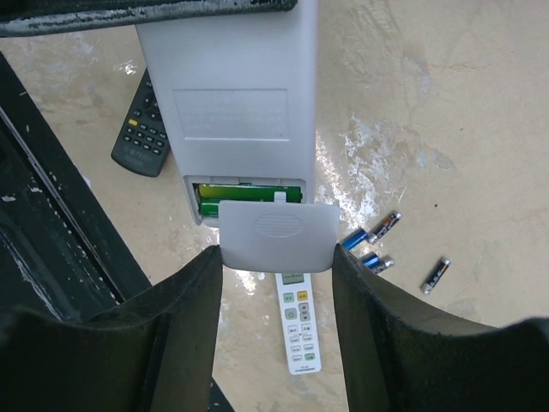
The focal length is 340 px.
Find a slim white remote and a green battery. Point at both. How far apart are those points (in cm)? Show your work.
Slim white remote: at (294, 287), depth ≈ 34.1 cm
Green battery: at (229, 192), depth ≈ 13.8 cm
Difference in the image plane ≈ 9.1 cm
Depth difference = 34.1 − 13.8 = 20.3 cm
Total distance = √(difference in the image plane² + depth difference²) = √(9.1² + 20.3²) = 22.2 cm
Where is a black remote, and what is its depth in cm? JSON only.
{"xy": [141, 146], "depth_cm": 30.9}
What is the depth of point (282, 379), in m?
0.380
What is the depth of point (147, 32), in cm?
9.7
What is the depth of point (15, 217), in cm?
33.8
